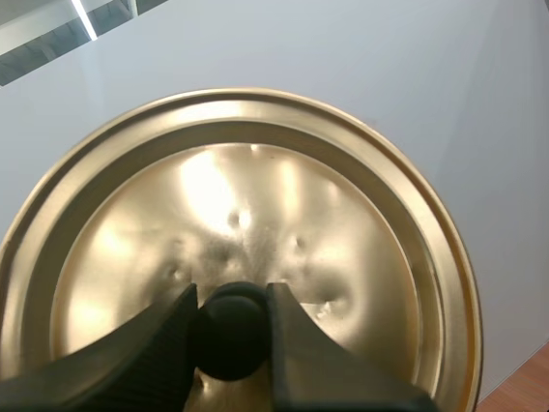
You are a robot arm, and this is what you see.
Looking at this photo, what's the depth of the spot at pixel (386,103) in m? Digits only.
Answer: 0.530
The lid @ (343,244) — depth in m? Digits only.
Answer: 0.142
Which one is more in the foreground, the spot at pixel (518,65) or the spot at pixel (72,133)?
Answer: spot at pixel (72,133)
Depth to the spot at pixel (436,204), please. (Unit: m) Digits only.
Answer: 0.132
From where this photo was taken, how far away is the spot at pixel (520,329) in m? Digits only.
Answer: 0.657
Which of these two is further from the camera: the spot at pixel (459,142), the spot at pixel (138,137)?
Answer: spot at pixel (459,142)
